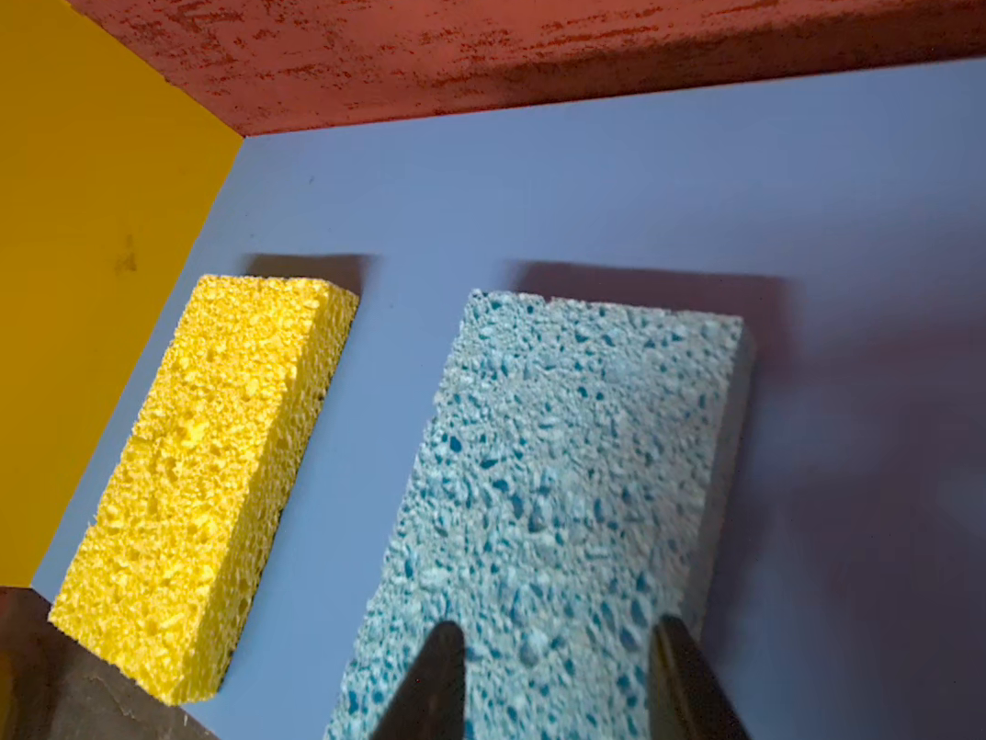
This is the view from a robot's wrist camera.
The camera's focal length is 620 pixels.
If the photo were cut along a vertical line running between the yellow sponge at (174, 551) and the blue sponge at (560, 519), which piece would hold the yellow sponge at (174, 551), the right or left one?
Left
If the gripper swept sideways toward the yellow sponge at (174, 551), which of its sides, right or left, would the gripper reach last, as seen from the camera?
Left
